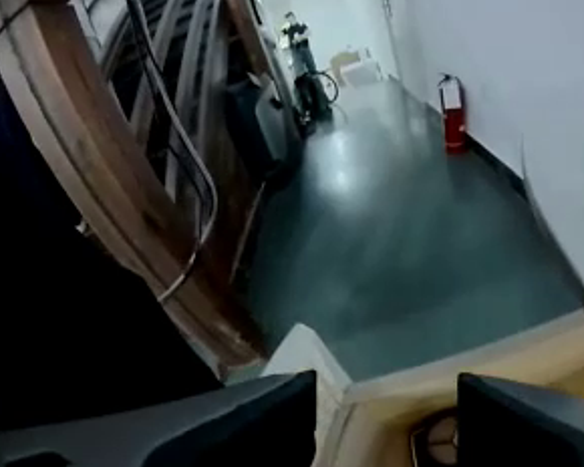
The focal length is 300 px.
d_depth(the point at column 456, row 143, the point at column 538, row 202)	1.45 m
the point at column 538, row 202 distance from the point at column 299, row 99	3.54 m
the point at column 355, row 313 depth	1.05 m
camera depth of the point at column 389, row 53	3.17 m
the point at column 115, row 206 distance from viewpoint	0.75 m
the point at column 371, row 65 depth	3.83 m
